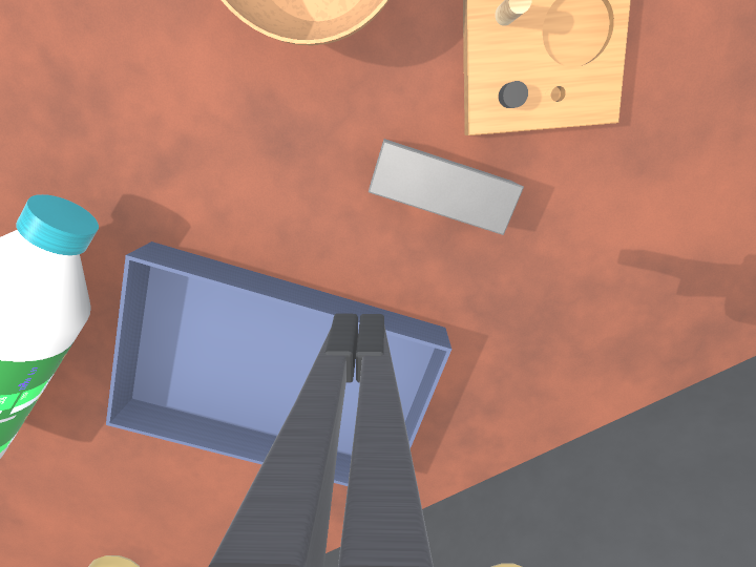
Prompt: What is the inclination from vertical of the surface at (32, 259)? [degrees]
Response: 58

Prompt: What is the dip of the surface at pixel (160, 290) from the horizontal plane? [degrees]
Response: 0

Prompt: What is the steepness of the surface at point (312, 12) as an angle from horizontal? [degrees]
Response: 0

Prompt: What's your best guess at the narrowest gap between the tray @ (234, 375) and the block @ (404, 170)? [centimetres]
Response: 7

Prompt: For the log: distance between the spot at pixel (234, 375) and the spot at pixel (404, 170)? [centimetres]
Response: 17

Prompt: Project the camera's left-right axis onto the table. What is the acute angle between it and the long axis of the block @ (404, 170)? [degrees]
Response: 17

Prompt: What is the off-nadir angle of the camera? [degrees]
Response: 20

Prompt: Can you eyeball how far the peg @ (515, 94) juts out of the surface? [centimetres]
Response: 1

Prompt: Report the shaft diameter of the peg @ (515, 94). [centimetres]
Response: 1

